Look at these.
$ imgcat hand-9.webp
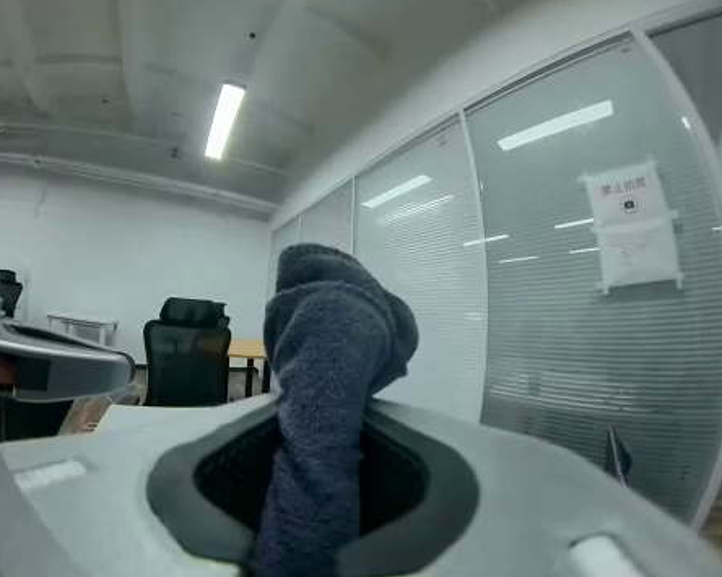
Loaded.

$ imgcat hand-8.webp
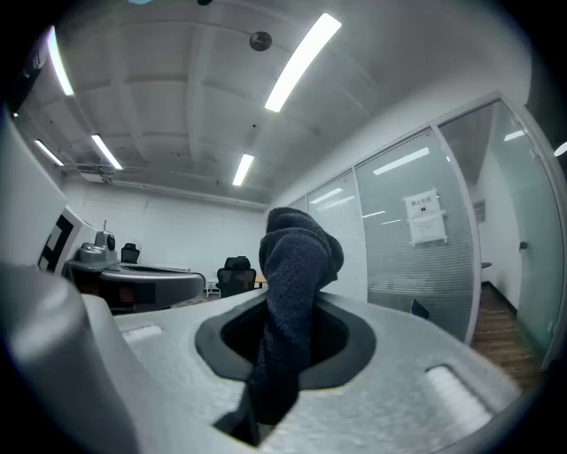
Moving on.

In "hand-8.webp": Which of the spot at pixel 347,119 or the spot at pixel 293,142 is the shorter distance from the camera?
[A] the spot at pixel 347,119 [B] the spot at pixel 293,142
[A] the spot at pixel 347,119
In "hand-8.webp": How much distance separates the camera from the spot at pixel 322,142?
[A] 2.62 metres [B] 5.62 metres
[A] 2.62 metres
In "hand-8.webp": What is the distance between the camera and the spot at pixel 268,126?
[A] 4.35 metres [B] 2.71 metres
[B] 2.71 metres
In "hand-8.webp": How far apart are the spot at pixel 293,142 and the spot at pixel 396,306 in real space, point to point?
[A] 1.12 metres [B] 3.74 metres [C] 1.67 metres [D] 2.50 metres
[B] 3.74 metres
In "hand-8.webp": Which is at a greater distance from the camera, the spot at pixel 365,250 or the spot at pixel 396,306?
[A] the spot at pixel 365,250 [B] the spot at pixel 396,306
[A] the spot at pixel 365,250
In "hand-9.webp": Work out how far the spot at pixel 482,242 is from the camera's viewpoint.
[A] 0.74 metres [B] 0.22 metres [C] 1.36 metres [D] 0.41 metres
[C] 1.36 metres
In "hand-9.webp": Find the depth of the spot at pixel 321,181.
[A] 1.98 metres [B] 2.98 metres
[B] 2.98 metres
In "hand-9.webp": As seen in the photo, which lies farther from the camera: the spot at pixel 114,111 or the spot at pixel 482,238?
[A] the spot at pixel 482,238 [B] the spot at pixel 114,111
[B] the spot at pixel 114,111
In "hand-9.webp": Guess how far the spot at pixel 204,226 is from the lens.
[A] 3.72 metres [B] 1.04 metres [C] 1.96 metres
[A] 3.72 metres
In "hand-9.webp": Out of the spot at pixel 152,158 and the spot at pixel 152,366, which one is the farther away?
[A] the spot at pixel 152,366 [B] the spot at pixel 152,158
[B] the spot at pixel 152,158
